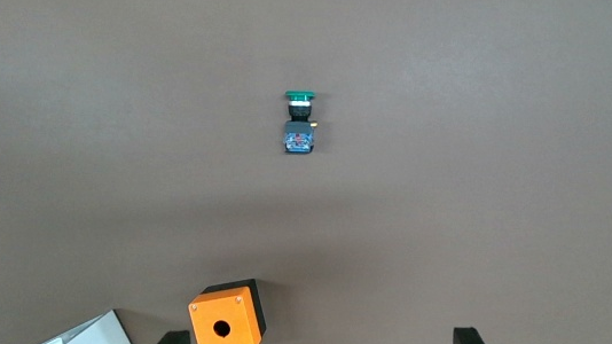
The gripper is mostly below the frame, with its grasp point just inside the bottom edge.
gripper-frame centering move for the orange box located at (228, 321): left 14.1cm, then down 17.0cm
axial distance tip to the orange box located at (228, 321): 37.8cm
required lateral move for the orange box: left
